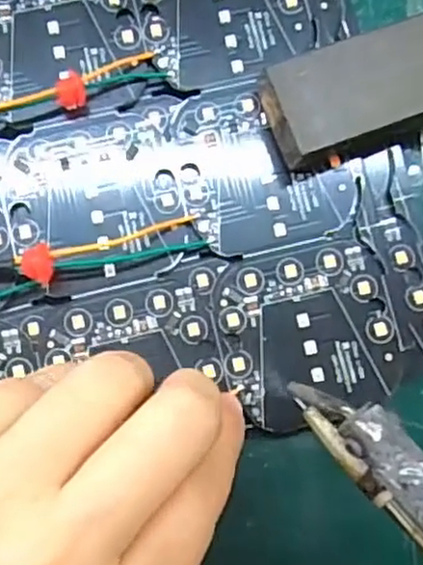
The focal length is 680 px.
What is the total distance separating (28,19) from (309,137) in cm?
9.8

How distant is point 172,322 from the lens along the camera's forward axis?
208 millimetres

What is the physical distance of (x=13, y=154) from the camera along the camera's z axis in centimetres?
21.1

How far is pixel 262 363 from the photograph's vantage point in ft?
0.686

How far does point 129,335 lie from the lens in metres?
0.207

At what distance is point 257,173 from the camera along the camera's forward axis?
215 mm

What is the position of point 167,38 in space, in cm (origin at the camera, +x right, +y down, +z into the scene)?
(-1.4, -7.8, 21.7)

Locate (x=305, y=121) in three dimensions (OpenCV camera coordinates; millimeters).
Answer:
(27, -47, 199)

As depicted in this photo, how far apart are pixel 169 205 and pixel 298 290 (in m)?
0.048

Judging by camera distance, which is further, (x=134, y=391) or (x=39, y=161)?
(x=39, y=161)

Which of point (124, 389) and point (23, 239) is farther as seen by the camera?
point (23, 239)

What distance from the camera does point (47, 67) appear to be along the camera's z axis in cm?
21.4

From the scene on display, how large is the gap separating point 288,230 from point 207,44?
6.6 cm

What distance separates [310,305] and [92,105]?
0.093 meters

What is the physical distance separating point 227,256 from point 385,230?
52 mm

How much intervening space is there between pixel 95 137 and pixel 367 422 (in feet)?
0.387

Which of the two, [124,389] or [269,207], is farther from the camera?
[269,207]

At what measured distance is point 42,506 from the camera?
13.7 cm

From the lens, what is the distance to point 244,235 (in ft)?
0.697

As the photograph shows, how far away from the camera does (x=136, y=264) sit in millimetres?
210

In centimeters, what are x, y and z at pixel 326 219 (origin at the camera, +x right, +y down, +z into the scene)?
(3.6, -2.0, 21.5)
